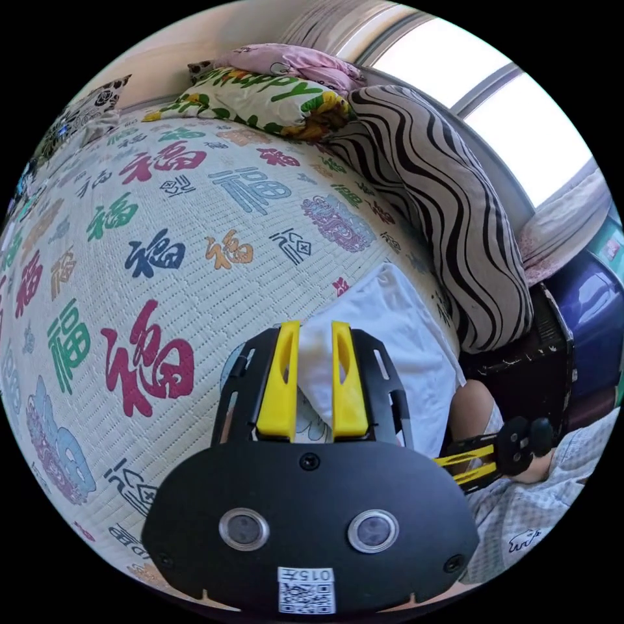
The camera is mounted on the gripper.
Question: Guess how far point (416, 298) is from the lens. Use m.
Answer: 0.412 m

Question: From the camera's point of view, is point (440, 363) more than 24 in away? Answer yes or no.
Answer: no

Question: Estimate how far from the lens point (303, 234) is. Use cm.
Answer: 32.0 cm

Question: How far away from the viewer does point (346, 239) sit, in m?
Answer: 0.375 m

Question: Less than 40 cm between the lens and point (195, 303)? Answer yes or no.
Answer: yes

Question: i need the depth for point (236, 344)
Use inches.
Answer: 8.0 in

